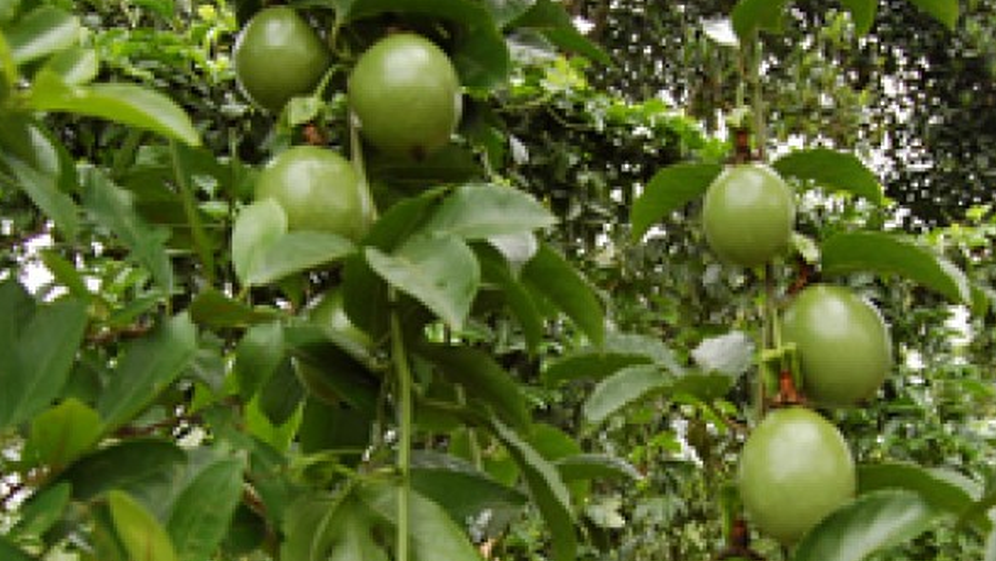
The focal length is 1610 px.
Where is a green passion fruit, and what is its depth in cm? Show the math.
Pixel: (793, 473)
Edge pixels: (773, 538), (813, 412)
Size in pixels = sqrt((813 - 773)^2 + (538 - 412)^2) = 132 px
Physical size ≈ 7.2 cm
Distance from the camera = focal length * physical size / size in pixels = 1610 * 7.2 / 132 = 87.8 cm
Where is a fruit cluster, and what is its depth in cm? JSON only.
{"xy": [791, 431], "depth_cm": 88.8}
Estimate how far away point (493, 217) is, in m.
0.88
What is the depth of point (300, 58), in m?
1.00
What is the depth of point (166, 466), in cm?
75.7
